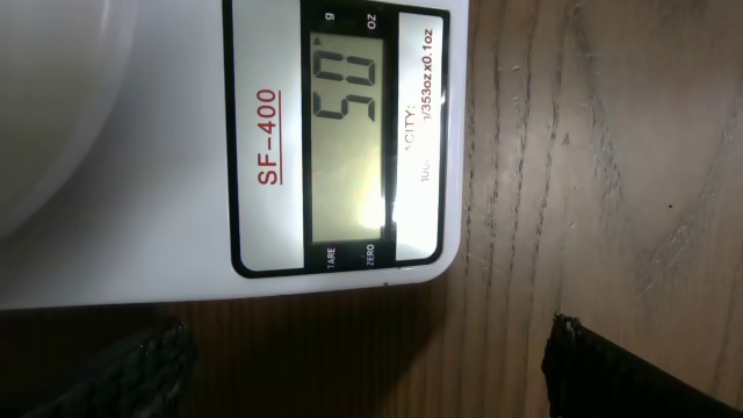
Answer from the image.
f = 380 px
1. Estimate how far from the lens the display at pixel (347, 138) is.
~96 millimeters
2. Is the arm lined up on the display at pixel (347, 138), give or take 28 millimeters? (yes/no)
No
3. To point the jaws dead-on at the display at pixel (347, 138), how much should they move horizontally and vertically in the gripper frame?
6 millimeters to the left and 46 millimeters up
